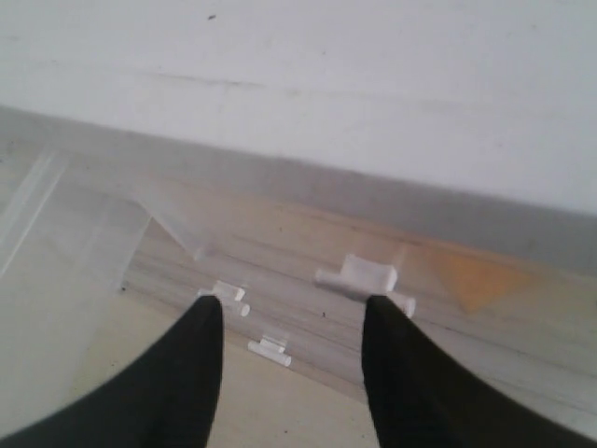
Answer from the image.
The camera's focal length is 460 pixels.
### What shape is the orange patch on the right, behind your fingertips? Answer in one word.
Triangle

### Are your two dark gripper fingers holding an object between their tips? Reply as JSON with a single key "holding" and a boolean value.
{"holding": false}

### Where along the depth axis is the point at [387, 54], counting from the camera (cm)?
10 cm.

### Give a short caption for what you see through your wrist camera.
Dark gripper fingers beneath a white ledge

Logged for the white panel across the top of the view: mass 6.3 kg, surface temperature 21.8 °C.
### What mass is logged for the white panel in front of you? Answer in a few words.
6.3 kg

